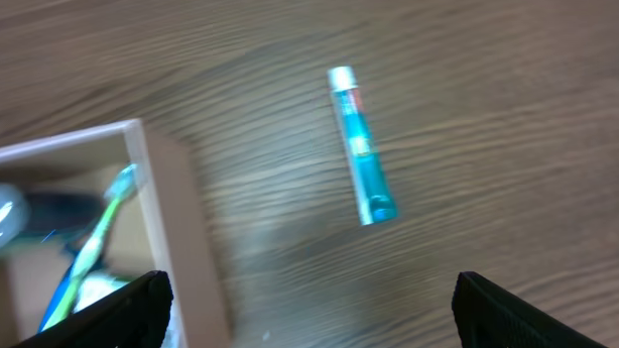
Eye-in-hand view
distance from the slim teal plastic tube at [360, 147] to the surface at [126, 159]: 0.21 m
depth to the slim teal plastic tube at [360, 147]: 0.30 m
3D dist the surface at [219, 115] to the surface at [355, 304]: 0.22 m
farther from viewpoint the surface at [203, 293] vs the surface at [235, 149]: The surface at [235, 149]
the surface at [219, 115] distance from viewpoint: 0.31 m
